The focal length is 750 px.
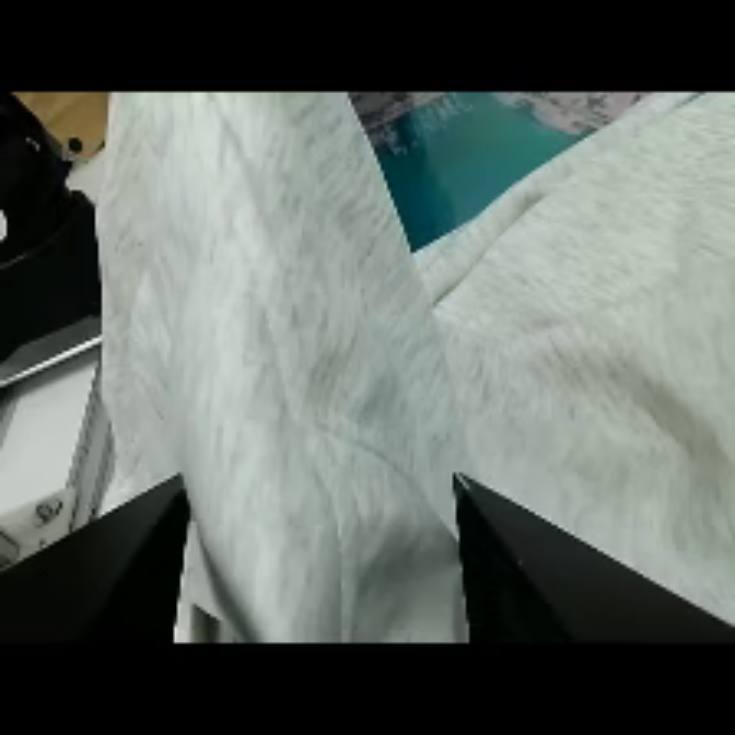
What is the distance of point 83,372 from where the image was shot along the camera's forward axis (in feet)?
2.004

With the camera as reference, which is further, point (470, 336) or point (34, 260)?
point (34, 260)

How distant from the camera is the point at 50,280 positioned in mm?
636

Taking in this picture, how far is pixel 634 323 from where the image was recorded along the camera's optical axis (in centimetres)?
33.8

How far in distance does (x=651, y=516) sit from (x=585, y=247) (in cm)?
17.2

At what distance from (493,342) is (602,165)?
13.0 centimetres

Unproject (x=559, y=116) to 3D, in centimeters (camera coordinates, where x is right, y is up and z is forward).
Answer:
(17.1, 20.8, 53.9)

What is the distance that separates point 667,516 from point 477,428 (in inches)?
3.65

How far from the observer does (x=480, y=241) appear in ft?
1.436

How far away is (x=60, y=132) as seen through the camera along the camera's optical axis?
1.036 metres

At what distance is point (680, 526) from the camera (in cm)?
28.4

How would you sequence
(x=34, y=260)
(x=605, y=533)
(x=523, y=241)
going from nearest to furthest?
(x=605, y=533)
(x=523, y=241)
(x=34, y=260)

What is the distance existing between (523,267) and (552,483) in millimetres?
147

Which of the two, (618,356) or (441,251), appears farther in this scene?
(441,251)

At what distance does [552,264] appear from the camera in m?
0.408

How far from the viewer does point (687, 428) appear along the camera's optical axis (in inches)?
11.99

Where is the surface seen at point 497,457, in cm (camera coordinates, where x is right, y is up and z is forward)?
(8.0, -2.3, 33.8)

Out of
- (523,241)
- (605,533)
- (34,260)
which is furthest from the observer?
(34,260)

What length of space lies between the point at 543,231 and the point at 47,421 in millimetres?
388

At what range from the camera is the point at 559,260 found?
1.336 feet

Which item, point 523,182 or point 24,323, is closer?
point 523,182

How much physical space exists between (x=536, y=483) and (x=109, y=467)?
0.297m

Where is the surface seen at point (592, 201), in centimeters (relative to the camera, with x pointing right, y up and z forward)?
(15.1, 11.4, 41.8)
